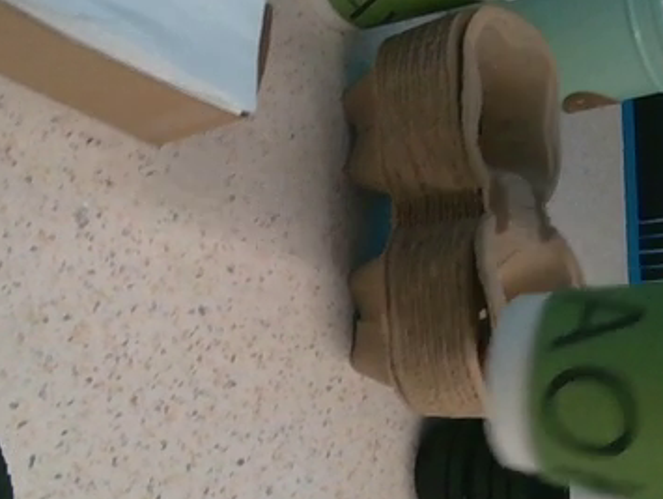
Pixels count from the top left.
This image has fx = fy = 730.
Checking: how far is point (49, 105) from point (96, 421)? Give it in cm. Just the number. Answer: 12.7
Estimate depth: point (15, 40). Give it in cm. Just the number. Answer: 24.4
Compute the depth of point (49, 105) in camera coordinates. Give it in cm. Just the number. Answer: 28.9
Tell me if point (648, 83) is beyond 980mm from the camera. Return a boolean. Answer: False
